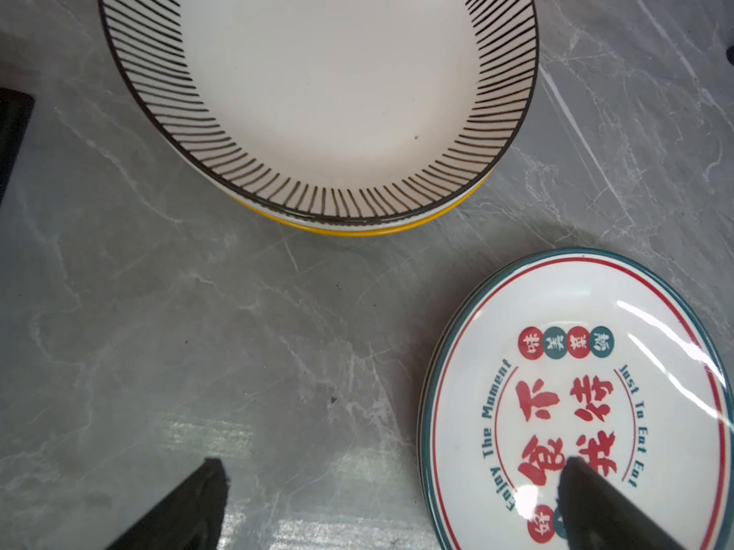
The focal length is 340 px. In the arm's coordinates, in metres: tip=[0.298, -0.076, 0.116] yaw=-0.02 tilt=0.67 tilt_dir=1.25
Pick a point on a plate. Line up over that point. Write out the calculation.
Plate: at (576, 366)
Where the gripper would land: (356, 409)
Error right in the picture ≈ 0.133 m
Error up in the picture ≈ 0.021 m
Picture right, in the arm's axes = (cos(yaw), sin(yaw)) = (cos(-0.02), sin(-0.02)) = (1.000, -0.020)
Picture up, in the arm's axes = (-sin(yaw), cos(yaw)) = (0.020, 1.000)
Move = error right · picture right + error up · picture up = 0.133 · (1.000, -0.020) + 0.021 · (0.020, 1.000) = (0.133, 0.018) m
Goal = tip + move = (0.298, -0.076) + (0.133, 0.018) = (0.431, -0.058) m
Distance to move = √(0.133² + 0.018²) = 0.134 m
Lined up before moving (within 0.02 m)? 0.134 ≥ 0.02, so no
